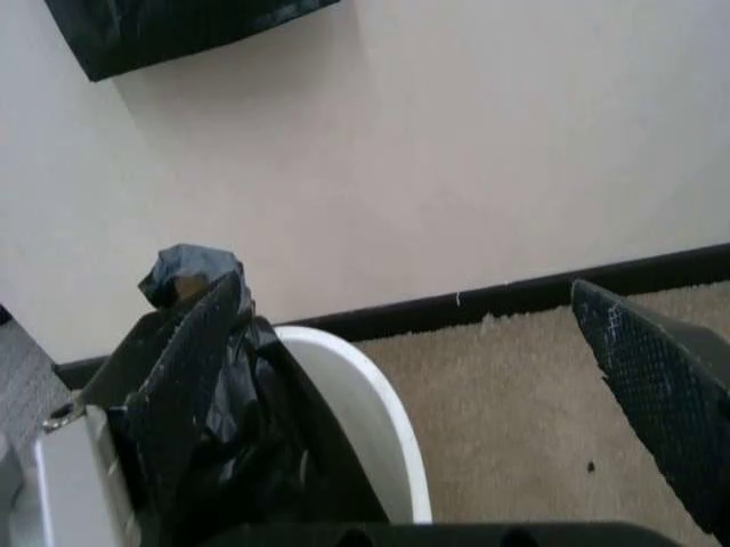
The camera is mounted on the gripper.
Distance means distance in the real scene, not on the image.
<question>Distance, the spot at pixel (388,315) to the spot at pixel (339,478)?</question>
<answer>30.5 cm</answer>
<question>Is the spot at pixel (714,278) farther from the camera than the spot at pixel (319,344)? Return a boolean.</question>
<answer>True</answer>
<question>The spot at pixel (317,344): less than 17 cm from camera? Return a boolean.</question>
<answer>False</answer>
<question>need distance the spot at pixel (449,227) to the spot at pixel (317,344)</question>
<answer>29.3 cm</answer>
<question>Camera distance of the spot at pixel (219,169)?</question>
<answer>50.2 cm</answer>
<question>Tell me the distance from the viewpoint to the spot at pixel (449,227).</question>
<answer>52.9 cm</answer>
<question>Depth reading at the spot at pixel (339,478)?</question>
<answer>33.8 cm</answer>
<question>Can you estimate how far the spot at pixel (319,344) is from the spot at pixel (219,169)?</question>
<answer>29.4 cm</answer>
